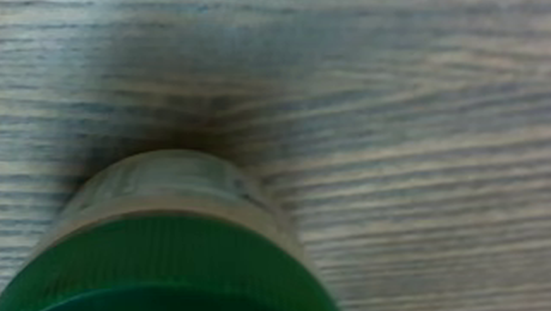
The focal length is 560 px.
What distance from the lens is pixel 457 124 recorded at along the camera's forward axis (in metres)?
0.157

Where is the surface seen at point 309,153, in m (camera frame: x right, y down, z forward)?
(0.009, 0.000, 0.152)

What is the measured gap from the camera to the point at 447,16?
0.151 m

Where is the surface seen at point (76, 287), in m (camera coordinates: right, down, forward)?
(-0.025, 0.017, 0.067)

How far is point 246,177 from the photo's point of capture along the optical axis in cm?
14.4

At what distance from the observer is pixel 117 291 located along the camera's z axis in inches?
2.62

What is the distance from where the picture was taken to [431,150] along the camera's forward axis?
0.516 feet

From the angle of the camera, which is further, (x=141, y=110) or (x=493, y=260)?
(x=493, y=260)

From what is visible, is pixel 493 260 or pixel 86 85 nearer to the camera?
pixel 86 85

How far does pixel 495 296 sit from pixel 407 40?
78 mm

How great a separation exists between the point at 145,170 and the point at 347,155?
2.21 inches

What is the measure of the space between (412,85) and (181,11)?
0.063m

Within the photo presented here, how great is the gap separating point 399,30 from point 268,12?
3.3 cm

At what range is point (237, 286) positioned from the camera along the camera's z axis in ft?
0.233

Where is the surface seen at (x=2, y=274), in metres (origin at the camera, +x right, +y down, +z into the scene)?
(-0.077, 0.033, 0.146)

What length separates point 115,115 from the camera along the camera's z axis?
0.468 feet

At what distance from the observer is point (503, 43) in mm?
155

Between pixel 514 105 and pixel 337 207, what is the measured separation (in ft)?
0.173

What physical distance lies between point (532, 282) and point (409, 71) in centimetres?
7.2

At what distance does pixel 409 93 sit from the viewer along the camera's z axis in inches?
6.04

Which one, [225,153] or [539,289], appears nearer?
[225,153]
